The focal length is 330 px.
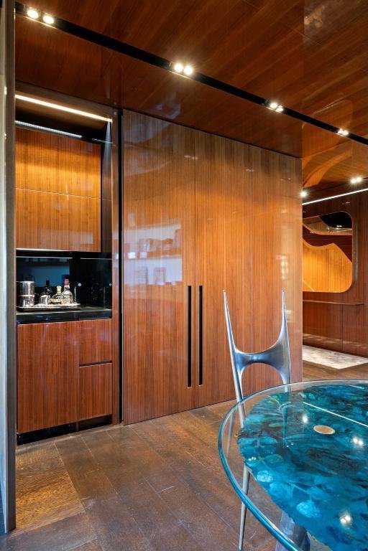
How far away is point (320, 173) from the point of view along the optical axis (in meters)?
5.00

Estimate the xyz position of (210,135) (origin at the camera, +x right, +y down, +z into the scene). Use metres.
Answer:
(0.27, -1.47, 3.45)

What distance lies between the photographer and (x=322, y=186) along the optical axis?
19.0 ft

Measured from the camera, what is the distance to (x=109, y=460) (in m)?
2.36

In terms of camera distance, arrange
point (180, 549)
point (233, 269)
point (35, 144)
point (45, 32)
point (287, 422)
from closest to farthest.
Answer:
1. point (287, 422)
2. point (180, 549)
3. point (45, 32)
4. point (35, 144)
5. point (233, 269)

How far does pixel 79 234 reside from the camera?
323cm

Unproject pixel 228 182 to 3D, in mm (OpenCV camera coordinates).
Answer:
(478, -1007, 3564)

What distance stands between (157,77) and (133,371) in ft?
7.99

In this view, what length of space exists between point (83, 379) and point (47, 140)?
7.20ft

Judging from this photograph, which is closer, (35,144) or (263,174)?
(35,144)

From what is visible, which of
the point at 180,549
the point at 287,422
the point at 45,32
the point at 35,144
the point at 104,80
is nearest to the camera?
the point at 287,422

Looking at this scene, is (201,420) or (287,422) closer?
(287,422)

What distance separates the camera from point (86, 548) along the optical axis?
159cm

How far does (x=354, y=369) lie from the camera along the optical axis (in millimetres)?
4863

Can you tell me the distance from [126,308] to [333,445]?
7.04 ft

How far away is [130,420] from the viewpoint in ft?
9.75

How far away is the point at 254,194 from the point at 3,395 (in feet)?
10.1

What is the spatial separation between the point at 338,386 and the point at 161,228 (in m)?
2.01

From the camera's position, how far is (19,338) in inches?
99.3

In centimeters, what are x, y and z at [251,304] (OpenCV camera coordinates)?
(76, 33, 373)

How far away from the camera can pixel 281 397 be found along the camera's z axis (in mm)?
1623

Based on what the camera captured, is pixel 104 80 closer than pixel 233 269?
Yes

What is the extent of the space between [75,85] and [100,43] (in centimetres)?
60
